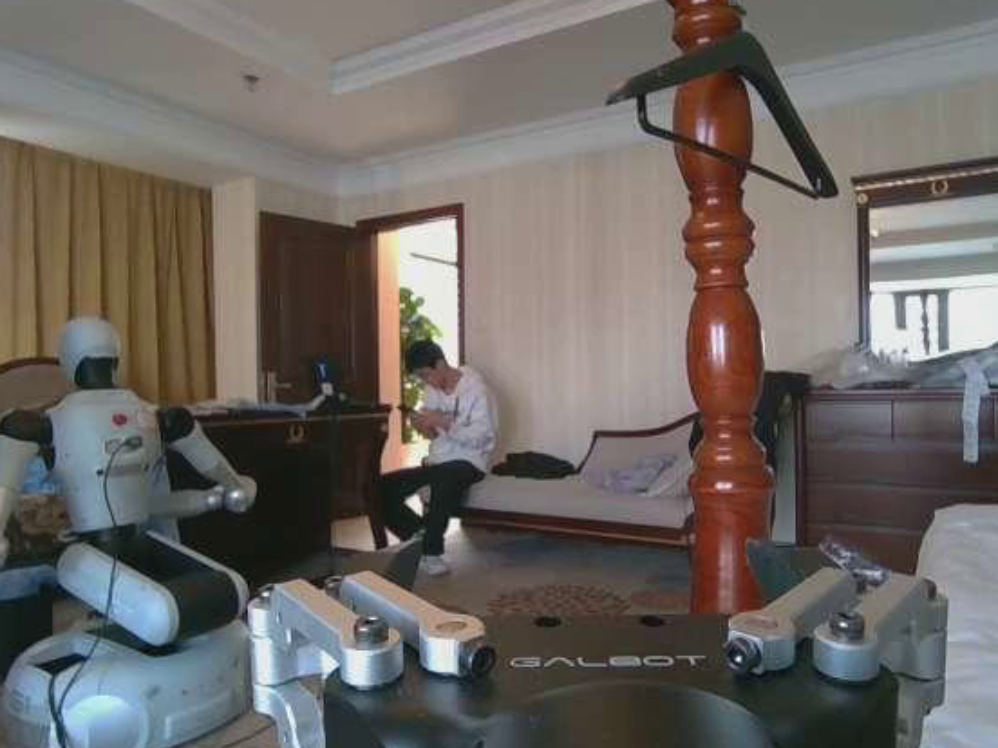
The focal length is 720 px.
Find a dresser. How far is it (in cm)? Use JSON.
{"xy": [879, 452], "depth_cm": 300.1}
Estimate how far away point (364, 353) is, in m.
5.07
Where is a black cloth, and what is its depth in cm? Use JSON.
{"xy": [449, 479], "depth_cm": 365.5}
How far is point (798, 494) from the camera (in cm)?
317.2
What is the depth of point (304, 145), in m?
4.67
